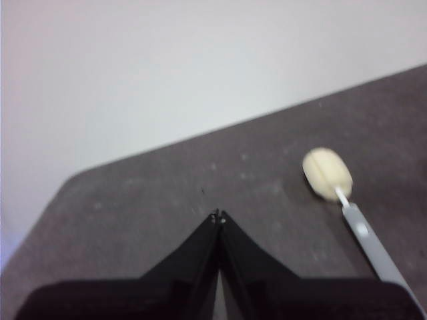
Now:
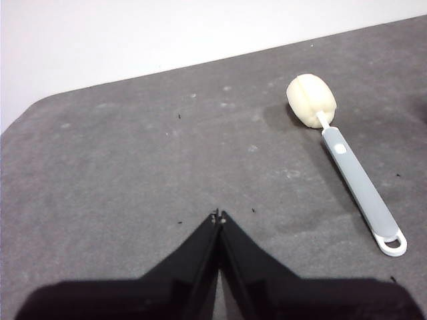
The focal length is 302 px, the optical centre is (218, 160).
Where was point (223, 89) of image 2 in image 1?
[241, 157]
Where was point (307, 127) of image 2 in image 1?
[327, 202]
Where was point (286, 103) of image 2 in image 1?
[303, 174]
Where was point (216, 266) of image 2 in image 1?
on the gripper
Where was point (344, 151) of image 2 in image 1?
[367, 234]
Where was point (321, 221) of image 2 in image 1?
hidden
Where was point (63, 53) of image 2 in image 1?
[91, 133]
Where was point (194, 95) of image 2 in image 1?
[214, 166]
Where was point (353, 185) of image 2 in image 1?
[380, 271]
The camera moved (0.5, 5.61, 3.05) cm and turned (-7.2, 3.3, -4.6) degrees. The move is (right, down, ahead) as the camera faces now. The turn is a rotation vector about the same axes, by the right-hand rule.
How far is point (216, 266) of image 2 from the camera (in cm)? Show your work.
Match in image 1: it moves with the camera, so can't triangulate
Depth ≈ 11.7 cm
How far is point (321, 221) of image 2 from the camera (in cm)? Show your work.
Match in image 1: hidden, so can't triangulate
Depth ≈ 26.7 cm
